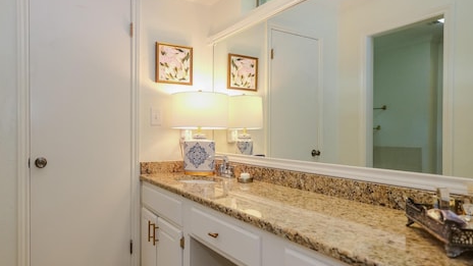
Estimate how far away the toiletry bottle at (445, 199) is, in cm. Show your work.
Endpoints: (445, 187), (445, 209)
Real size ≈ 6.7 cm
Size in the image = 209 − 187 = 22 px
Focal length ≈ 300 px
Depth = focal length × real size ÷ size in the image = 300 × 6.7 ÷ 22 = 91.4 cm
